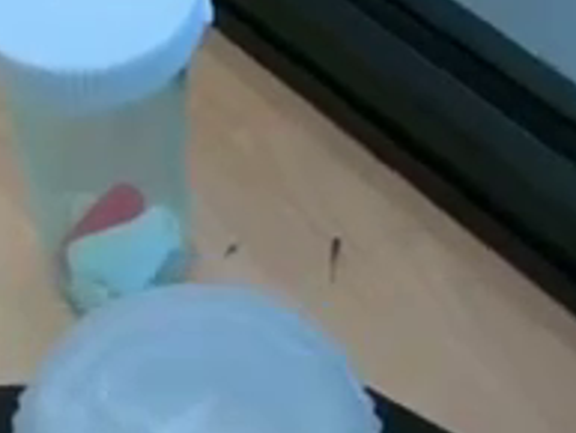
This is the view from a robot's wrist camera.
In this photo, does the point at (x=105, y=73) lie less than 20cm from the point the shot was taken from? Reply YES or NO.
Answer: YES
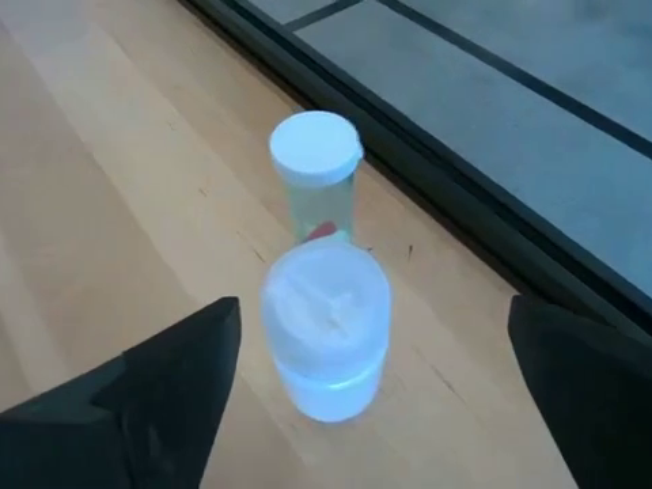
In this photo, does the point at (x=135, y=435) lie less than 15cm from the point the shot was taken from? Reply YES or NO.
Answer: YES
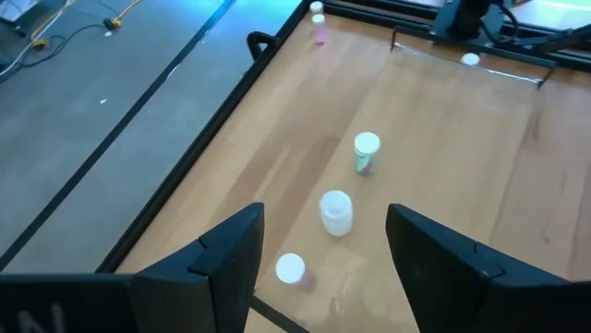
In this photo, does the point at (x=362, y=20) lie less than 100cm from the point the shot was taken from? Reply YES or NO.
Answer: YES
